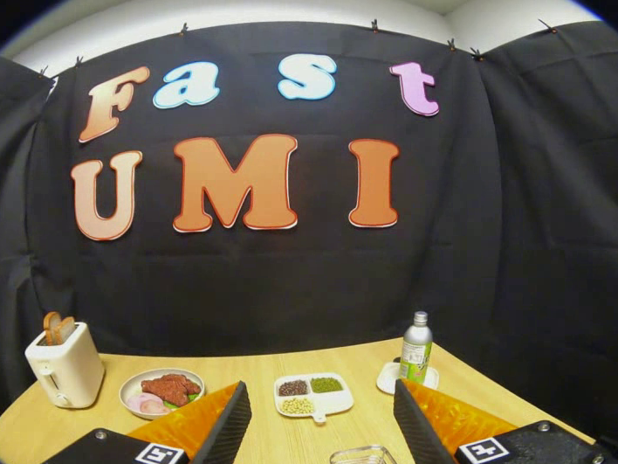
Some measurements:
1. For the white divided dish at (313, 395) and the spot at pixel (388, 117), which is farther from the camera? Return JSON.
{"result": "spot at pixel (388, 117)"}
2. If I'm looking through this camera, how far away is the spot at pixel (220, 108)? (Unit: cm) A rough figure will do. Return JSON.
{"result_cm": 74}
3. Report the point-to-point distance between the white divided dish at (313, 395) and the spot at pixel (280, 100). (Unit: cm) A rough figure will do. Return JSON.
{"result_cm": 86}
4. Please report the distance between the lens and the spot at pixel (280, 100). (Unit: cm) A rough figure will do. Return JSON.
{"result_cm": 76}
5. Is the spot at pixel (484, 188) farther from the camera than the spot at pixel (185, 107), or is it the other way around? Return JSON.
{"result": "spot at pixel (484, 188)"}
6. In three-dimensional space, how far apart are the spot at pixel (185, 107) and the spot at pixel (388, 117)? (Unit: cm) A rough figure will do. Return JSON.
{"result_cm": 62}
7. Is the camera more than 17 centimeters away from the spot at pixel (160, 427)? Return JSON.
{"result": false}
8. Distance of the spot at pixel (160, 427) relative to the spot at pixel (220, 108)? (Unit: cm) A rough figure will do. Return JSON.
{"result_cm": 85}
